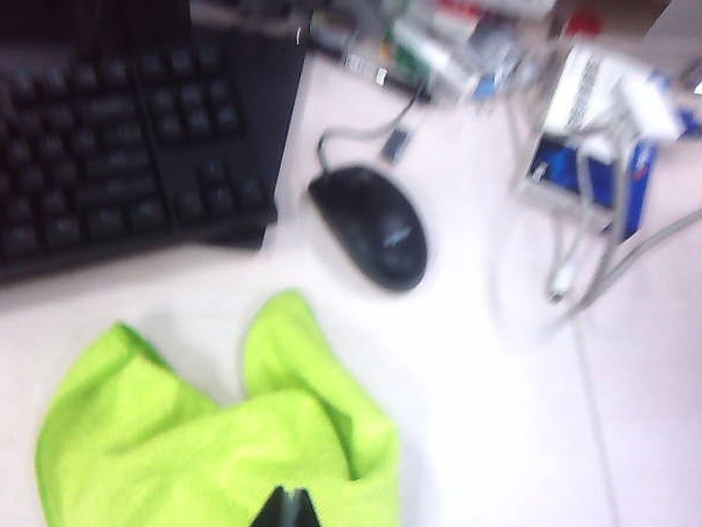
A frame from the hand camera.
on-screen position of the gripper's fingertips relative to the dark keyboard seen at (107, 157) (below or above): below
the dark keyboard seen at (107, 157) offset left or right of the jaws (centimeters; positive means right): -14
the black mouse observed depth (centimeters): 36
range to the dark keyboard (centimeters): 34
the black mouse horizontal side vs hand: right
